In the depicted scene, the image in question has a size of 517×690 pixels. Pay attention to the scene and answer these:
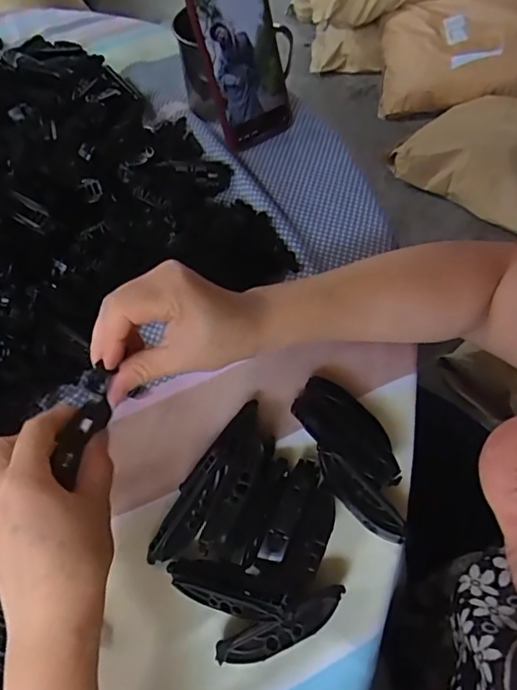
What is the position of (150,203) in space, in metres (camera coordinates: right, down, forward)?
(-0.095, -0.124, 0.463)

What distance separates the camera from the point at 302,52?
234.8cm

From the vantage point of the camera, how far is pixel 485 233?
1.553 meters

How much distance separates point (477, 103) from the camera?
5.820 feet

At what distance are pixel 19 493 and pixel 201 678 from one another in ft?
0.493

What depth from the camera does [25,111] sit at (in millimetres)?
459

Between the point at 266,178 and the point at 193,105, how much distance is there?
15.5cm

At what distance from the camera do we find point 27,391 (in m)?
0.395

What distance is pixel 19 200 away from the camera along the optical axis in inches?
16.38

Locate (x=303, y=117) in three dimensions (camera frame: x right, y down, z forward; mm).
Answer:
(48, -244, 568)

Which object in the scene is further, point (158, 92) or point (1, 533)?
point (158, 92)

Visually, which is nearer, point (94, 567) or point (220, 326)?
point (94, 567)

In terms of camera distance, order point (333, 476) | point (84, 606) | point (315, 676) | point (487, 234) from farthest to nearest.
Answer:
point (487, 234) → point (333, 476) → point (315, 676) → point (84, 606)

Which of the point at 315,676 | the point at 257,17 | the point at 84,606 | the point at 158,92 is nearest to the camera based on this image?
the point at 84,606

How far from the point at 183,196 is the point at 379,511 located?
31.6 cm

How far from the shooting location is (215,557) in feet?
1.082

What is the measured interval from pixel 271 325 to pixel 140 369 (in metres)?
0.091

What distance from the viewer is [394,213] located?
1.598 meters

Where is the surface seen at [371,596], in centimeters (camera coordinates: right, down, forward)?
(6.9, 15.3, 32.2)

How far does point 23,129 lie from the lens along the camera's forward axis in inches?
17.81

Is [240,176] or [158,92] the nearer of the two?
[240,176]

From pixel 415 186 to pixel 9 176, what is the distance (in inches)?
56.12

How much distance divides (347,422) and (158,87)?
0.470m
